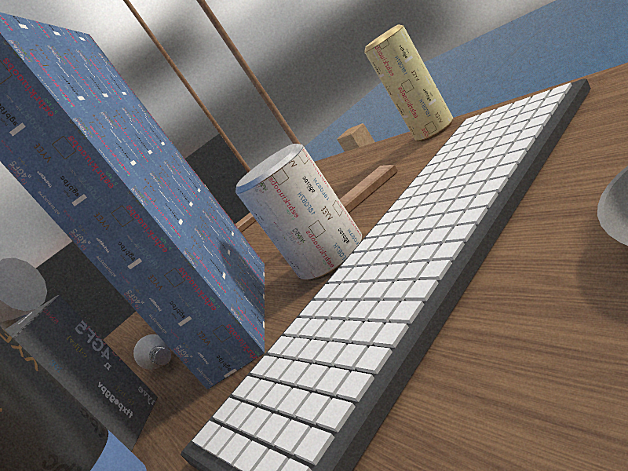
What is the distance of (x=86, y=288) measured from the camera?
94.5cm

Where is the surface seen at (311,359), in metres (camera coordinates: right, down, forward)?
(-0.002, 0.078, 0.308)

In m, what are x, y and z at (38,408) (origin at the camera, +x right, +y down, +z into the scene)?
(-0.167, 0.105, 0.295)

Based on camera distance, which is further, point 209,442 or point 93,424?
point 93,424

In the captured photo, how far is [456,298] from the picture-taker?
294 mm

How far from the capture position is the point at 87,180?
1.095 feet

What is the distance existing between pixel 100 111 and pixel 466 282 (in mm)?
300

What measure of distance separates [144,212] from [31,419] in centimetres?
14.6

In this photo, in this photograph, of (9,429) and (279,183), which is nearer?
(9,429)

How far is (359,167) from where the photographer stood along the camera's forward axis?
68.3 cm

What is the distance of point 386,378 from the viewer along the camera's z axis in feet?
0.84

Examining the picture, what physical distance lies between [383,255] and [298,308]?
0.318 feet

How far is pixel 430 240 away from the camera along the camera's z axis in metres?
0.35

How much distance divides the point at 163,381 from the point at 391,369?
282 mm

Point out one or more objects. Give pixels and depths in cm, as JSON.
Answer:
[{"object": "bulb", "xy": [151, 352], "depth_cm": 47.0}, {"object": "can", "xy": [300, 213], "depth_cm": 41.6}, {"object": "keyboard", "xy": [385, 301], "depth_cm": 31.4}, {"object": "box", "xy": [128, 197], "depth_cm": 34.0}]

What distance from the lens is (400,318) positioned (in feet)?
0.94

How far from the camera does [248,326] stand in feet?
1.29

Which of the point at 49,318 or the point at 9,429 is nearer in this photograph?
the point at 9,429
